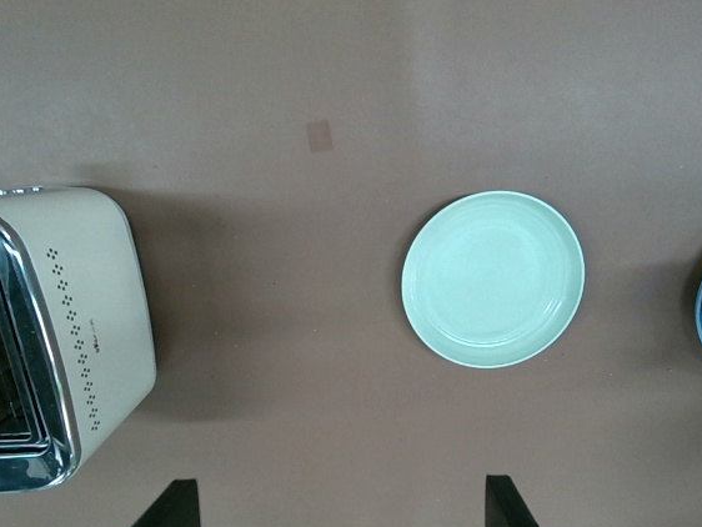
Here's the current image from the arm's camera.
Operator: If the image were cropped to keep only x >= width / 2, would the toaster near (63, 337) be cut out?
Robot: Yes.
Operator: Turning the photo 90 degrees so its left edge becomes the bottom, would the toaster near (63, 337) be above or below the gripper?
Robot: Below.
